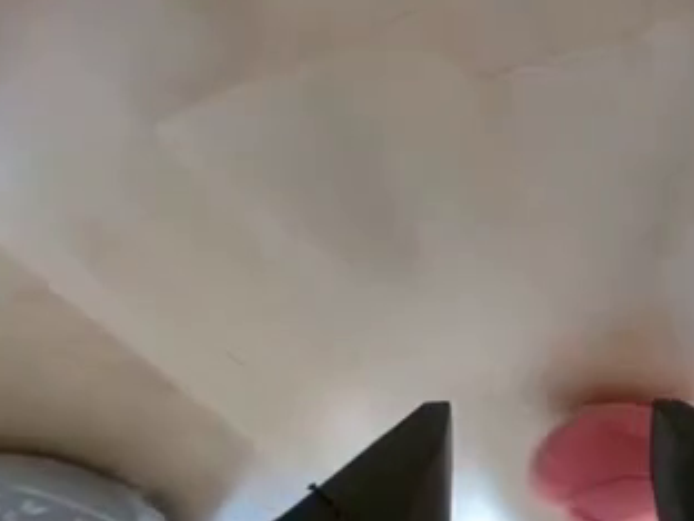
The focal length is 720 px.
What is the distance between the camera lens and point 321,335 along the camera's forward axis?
141 mm

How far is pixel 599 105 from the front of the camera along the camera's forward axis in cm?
8.9

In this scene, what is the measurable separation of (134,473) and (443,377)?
11.1cm

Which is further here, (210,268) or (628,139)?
(210,268)

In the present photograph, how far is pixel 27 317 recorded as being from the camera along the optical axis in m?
0.16

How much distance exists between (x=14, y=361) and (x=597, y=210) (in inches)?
5.39

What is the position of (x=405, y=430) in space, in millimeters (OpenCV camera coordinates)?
(8, 22, 92)

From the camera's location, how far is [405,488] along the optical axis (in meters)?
0.07

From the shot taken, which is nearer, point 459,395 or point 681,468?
point 681,468

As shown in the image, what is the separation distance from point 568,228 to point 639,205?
0.01m

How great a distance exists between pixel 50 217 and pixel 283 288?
0.133 feet

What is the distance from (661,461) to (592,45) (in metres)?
0.06

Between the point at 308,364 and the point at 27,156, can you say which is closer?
the point at 27,156

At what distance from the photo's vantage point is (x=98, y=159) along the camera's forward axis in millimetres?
120

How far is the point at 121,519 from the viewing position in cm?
19.5

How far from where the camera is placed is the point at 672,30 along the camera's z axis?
7.9cm

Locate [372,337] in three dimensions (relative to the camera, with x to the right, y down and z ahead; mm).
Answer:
(5, 15, 137)

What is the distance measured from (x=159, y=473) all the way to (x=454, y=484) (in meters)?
0.09

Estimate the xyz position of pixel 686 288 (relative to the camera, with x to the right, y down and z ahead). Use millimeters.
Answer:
(54, 4, 107)

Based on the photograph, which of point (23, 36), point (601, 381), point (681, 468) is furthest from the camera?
point (601, 381)

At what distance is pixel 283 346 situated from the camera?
147mm

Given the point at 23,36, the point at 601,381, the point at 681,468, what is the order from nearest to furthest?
1. the point at 681,468
2. the point at 23,36
3. the point at 601,381

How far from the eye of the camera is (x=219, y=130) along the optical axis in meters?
0.11
